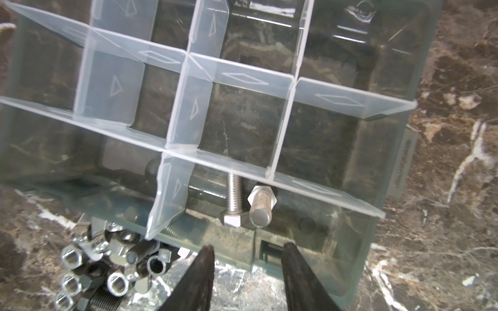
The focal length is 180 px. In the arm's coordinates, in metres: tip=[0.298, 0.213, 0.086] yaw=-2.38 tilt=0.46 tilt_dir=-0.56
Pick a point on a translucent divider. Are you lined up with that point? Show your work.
Translucent divider: at (73, 29)
Where the gripper would land: (256, 207)
Gap right in the image ≈ -0.142 m
Gap up in the image ≈ 0.144 m
Image right, in the arm's axes = (cos(yaw), sin(yaw)) = (cos(-2.38), sin(-2.38)) = (-0.724, -0.690)
Image up, in the arm's axes = (-sin(yaw), cos(yaw)) = (0.690, -0.724)
Move = gap right × image right + gap up × image up = -0.142 × (-0.724, -0.690) + 0.144 × (0.690, -0.724) = (0.202, -0.006) m
New position = tip + move = (0.298, 0.213) + (0.202, -0.006) = (0.500, 0.207) m
Distance to move = √(0.202² + (-0.006)²) = 0.202 m
Lined up (within 0.02 m)? 0.202 ≥ 0.02, so no
